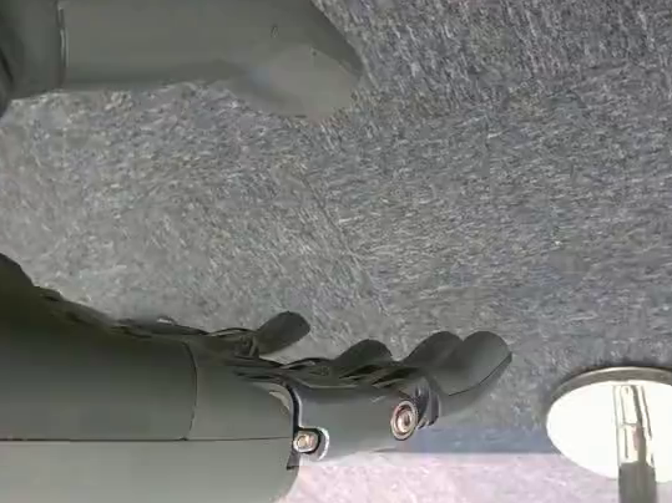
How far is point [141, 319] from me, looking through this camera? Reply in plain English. Estimated at 122.5cm.
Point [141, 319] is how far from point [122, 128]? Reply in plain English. Roughly 49.8cm.
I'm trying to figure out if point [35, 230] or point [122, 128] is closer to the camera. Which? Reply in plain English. Point [122, 128] is the nearer one.
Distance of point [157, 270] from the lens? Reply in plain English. 109.4cm, roughly.
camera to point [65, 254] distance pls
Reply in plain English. About 114.5cm.
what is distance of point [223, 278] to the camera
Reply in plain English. Its depth is about 105.4cm.
